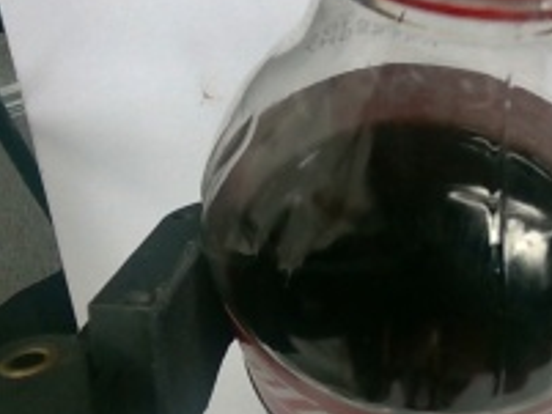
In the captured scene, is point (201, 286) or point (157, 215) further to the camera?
point (157, 215)

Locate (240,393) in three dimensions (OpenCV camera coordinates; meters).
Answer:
(-0.011, 0.064, 0.207)

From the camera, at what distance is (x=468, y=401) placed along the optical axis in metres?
0.072

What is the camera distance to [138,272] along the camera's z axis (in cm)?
8.3

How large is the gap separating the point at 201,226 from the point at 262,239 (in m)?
0.016

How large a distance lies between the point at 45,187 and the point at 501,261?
0.814 ft

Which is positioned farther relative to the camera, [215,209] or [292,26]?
[292,26]

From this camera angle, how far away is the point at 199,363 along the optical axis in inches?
3.43

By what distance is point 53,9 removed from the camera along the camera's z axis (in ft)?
1.196

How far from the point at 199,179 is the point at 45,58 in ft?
0.428

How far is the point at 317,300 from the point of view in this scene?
7.4 centimetres

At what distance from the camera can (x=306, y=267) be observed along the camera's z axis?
7.4 centimetres

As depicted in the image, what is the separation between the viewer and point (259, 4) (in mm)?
346

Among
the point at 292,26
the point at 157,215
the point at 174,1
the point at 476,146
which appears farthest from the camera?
the point at 174,1

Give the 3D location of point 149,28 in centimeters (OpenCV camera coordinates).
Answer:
(-6.9, -9.9, 34.3)

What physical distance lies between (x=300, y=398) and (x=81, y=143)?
0.238 m

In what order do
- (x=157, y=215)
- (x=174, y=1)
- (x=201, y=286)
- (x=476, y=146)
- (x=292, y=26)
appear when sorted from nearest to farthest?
(x=476, y=146), (x=201, y=286), (x=157, y=215), (x=292, y=26), (x=174, y=1)

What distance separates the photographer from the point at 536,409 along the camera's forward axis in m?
0.075

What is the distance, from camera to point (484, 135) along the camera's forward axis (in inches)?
2.68

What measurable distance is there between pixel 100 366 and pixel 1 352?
0.011 m

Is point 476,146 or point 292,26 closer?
point 476,146

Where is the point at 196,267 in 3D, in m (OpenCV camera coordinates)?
(-0.011, 0.009, 0.087)

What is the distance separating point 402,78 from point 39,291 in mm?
348
